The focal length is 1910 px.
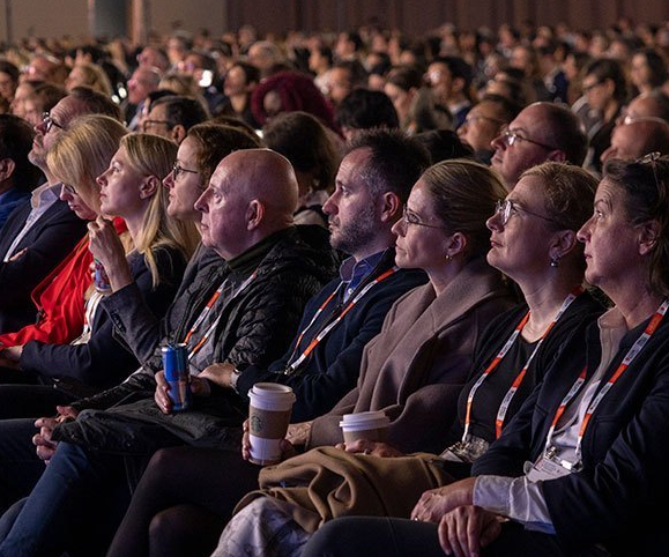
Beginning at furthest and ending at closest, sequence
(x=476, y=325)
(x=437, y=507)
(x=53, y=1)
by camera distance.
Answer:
(x=53, y=1), (x=476, y=325), (x=437, y=507)

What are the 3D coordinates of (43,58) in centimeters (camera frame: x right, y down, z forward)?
(-202, -153, 1325)

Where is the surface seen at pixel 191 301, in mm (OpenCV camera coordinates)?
(-387, 61, 5166)

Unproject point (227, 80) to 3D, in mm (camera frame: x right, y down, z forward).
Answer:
(-732, -1350, 13017)

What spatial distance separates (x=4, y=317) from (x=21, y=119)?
1.31 metres

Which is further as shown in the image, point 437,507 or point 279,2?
point 279,2

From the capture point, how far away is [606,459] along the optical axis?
10.8ft

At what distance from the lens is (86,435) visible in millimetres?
4386

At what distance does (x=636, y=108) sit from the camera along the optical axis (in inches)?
365

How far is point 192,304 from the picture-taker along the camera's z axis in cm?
515

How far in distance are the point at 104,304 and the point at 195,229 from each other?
20.3 inches

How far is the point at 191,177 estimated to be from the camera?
5.29 meters

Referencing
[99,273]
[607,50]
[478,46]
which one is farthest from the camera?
[478,46]

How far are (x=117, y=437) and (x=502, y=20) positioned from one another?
33769 mm

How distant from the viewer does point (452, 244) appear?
4.31 m

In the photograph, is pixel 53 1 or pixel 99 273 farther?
pixel 53 1

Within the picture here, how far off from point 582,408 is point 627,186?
42 centimetres

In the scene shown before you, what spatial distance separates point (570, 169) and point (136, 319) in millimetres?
1534

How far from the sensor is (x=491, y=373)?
156 inches

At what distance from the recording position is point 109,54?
20269mm

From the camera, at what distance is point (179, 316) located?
5.19m

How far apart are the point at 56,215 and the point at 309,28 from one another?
33.5 m

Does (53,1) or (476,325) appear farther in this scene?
(53,1)
